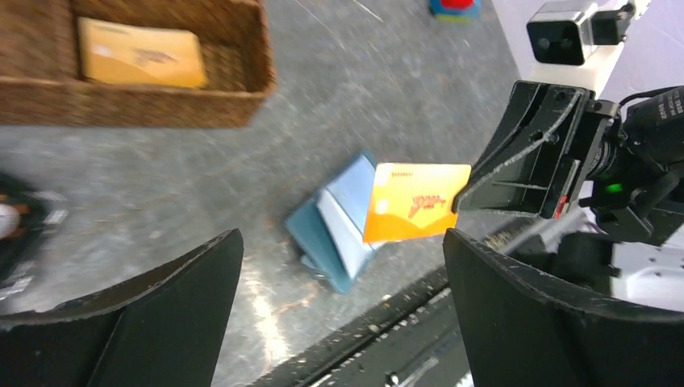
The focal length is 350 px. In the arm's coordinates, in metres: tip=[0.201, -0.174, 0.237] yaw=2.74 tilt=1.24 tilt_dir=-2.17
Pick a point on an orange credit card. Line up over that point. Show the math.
Orange credit card: at (416, 189)
Where the gripper would land: (229, 275)
Gap right in the picture ≈ 0.074 m
Gap up in the picture ≈ 0.044 m
Picture right, in the arm's axes = (cos(yaw), sin(yaw)) = (cos(2.74), sin(2.74)) = (-0.920, 0.391)
Picture up, in the arm's axes = (-sin(yaw), cos(yaw)) = (-0.391, -0.920)
Move = gap right × picture right + gap up × picture up = 0.074 × (-0.920, 0.391) + 0.044 × (-0.391, -0.920) = (-0.085, -0.012) m
Goal = tip + move = (0.201, -0.174) + (-0.085, -0.012) = (0.116, -0.186) m
Length of the move = √((-0.085)² + (-0.012)²) = 0.086 m
Lined up already (within 0.02 m)? 0.086 ≥ 0.02, so no
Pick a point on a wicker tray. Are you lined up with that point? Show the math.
Wicker tray: at (48, 97)
Where the gripper would land: (229, 275)
Gap right in the picture ≈ -0.147 m
Gap up in the picture ≈ 0.108 m
Picture right, in the arm's axes = (cos(yaw), sin(yaw)) = (cos(2.74), sin(2.74)) = (-0.920, 0.391)
Picture up, in the arm's axes = (-sin(yaw), cos(yaw)) = (-0.391, -0.920)
Move = gap right × picture right + gap up × picture up = -0.147 × (-0.920, 0.391) + 0.108 × (-0.391, -0.920) = (0.093, -0.157) m
Goal = tip + move = (0.201, -0.174) + (0.093, -0.157) = (0.294, -0.331) m
Length of the move = √(0.093² + (-0.157)²) = 0.182 m
Lined up (within 0.02 m)? 0.182 ≥ 0.02, so no
